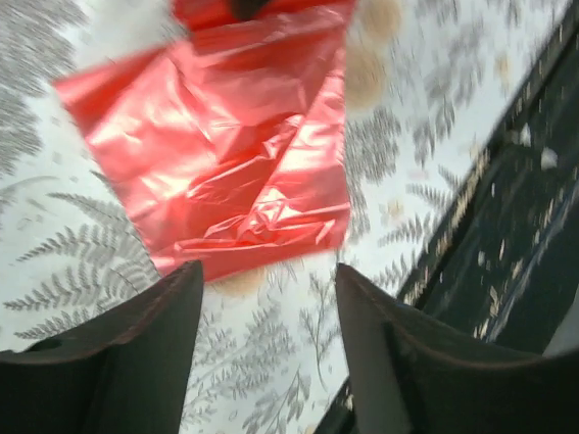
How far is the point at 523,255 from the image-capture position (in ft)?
1.044

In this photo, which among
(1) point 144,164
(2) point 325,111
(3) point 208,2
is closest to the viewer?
(3) point 208,2

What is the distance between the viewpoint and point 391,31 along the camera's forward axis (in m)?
0.268

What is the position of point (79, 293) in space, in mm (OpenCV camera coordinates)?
(-130, 47, 240)

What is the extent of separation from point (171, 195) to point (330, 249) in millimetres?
111

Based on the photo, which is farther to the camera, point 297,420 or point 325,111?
point 297,420

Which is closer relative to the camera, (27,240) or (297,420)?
(27,240)

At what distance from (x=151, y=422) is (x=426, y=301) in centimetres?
25.4

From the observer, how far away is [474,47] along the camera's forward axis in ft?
0.931

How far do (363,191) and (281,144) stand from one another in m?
0.065

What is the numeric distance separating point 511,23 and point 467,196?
12.4 cm

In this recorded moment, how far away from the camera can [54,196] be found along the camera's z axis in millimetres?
230

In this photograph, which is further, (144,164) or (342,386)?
(342,386)

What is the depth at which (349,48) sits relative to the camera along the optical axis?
0.262 metres

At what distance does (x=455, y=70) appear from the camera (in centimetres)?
28.3

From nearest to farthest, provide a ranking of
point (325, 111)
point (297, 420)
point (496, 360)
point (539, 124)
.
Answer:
point (496, 360) → point (325, 111) → point (297, 420) → point (539, 124)

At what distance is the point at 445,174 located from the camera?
11.44 inches

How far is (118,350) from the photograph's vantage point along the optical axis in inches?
2.82

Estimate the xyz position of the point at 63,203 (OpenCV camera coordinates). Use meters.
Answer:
(-0.134, -0.008, 0.232)

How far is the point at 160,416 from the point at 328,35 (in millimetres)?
232

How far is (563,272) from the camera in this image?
32.8 centimetres

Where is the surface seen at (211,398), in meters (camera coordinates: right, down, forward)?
(-0.053, 0.124, 0.269)

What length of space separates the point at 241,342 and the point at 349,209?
0.116 m
